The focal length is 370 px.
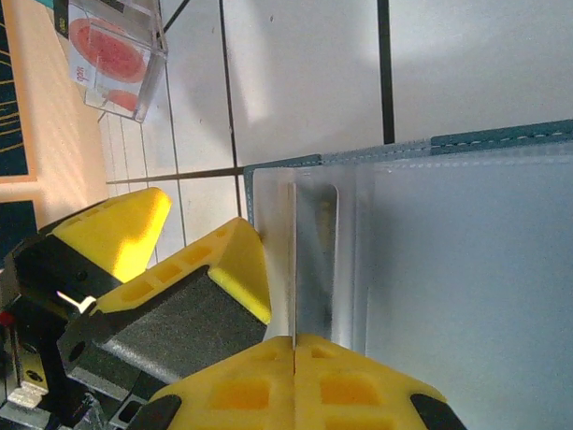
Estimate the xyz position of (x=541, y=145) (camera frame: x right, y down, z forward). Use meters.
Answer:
(0.047, -0.013, 0.068)

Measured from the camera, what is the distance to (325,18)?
0.117 m

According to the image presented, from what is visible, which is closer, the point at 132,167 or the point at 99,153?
the point at 132,167

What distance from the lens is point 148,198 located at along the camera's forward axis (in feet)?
0.727

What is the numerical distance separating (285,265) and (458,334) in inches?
2.68

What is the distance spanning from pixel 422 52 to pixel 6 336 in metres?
0.175

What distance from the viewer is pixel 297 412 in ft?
0.190

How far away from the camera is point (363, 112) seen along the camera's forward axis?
108 mm

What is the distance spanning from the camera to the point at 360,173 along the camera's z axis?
0.354 feet

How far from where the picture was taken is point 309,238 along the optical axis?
121 mm

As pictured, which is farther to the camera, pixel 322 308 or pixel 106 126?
pixel 106 126

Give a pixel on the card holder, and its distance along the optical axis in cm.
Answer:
(491, 136), 7.6 cm

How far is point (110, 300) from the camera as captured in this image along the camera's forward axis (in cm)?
11.7

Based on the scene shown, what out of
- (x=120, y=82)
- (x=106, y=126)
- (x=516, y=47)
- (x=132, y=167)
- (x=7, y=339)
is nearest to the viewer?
(x=516, y=47)

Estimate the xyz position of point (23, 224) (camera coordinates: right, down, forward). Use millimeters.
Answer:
(-449, 17, 623)

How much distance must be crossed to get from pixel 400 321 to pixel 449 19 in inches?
2.93

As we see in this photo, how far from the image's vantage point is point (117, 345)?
10.1cm

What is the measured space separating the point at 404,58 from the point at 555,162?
0.045 metres
